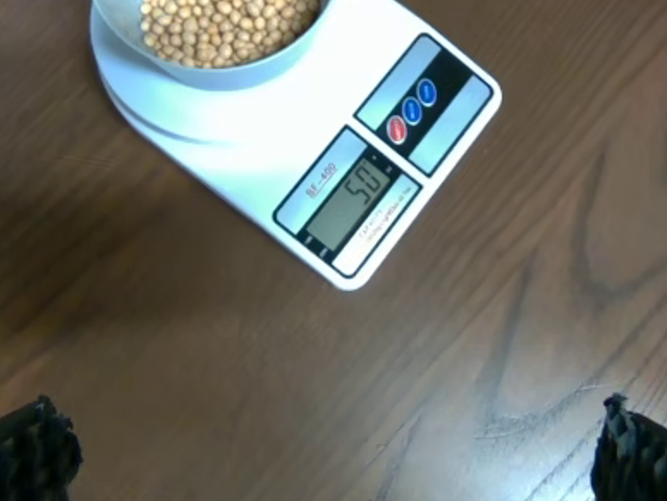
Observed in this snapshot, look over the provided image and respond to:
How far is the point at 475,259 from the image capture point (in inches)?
12.61

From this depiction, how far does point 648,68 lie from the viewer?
0.346 m

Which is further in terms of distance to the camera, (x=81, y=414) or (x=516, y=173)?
(x=516, y=173)

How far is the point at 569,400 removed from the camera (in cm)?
30.7

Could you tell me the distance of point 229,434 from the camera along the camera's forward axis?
0.981 feet

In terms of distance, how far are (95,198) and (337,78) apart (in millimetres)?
154

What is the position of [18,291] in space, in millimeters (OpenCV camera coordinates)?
(-175, 23, 309)

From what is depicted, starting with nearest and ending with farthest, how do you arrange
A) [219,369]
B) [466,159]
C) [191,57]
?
1. [191,57]
2. [219,369]
3. [466,159]

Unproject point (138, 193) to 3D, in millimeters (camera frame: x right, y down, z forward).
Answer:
(-112, -33, 321)

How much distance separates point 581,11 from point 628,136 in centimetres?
8.7

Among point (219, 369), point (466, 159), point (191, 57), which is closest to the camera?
point (191, 57)

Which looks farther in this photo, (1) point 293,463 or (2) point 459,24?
(2) point 459,24

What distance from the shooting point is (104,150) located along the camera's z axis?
1.067 feet

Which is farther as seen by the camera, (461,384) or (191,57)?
(461,384)

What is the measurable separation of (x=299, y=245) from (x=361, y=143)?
6.6 cm

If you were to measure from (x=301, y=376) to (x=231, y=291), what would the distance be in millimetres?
61

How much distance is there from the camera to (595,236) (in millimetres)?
325

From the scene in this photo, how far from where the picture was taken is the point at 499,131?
33.5 centimetres

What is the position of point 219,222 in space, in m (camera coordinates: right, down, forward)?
(-0.065, -0.016, 0.320)

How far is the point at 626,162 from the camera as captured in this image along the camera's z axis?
0.334m

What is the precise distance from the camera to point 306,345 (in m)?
0.309

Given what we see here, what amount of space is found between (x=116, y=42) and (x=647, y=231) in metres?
0.317

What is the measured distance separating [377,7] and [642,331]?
24.0 centimetres
